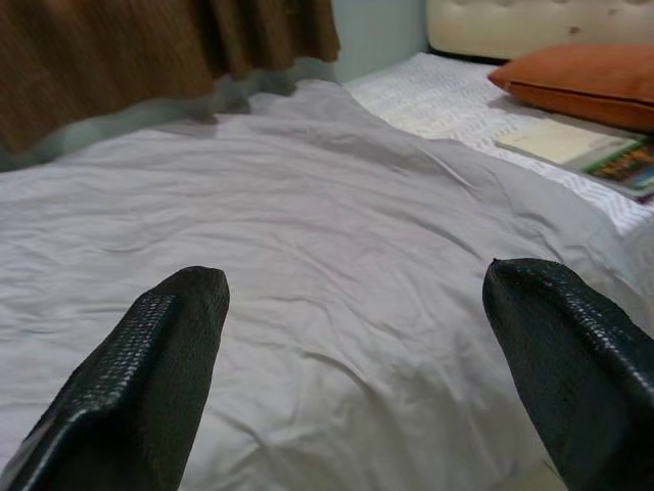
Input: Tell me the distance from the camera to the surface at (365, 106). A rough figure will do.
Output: approximately 106 cm
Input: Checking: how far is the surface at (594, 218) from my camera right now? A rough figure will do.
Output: approximately 54 cm
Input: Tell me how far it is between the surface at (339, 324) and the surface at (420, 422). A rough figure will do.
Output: approximately 14 cm
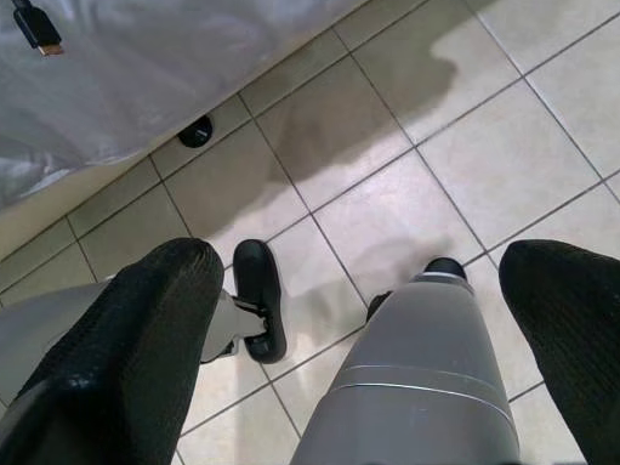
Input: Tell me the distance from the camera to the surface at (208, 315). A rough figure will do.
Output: approximately 10 cm
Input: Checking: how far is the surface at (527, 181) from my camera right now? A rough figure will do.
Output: approximately 66 cm
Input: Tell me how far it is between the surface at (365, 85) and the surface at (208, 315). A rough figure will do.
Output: approximately 67 cm
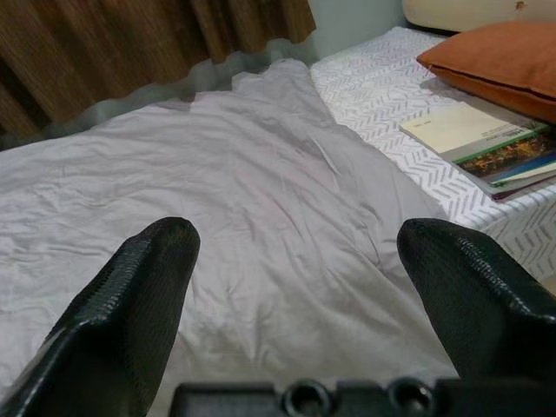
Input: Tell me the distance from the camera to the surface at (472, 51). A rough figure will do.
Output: approximately 68 cm
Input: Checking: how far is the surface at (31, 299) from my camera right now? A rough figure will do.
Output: approximately 58 cm
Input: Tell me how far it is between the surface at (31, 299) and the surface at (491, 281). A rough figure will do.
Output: approximately 70 cm
